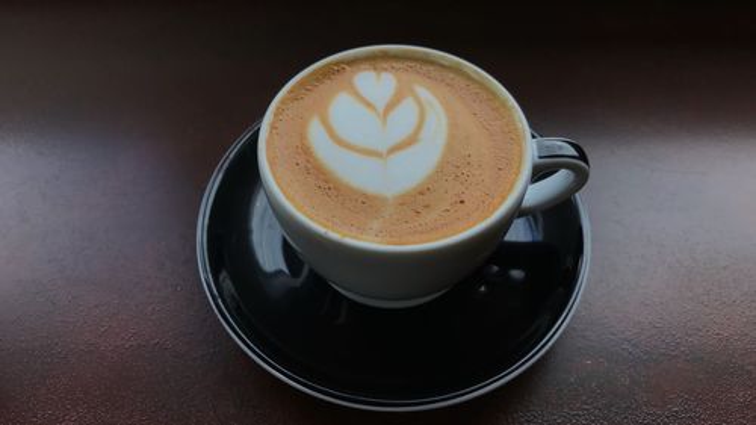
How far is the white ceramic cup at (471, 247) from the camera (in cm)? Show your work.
Edges: (290, 244), (501, 84)
Real size: about 8.9 cm
Size in pixels = sqrt((501 - 290)^2 + (244 - 84)^2) = 265 px
Focal length: about 560 px
Depth = focal length * real size / size in pixels = 560 * 8.9 / 265 = 18.8 cm
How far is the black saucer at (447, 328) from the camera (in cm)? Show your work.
Edges: (196, 225), (574, 314)
Real size: about 14.3 cm
Size in pixels = sqrt((574 - 196)^2 + (314 - 225)^2) = 388 px
Depth = focal length * real size / size in pixels = 560 * 14.3 / 388 = 20.6 cm
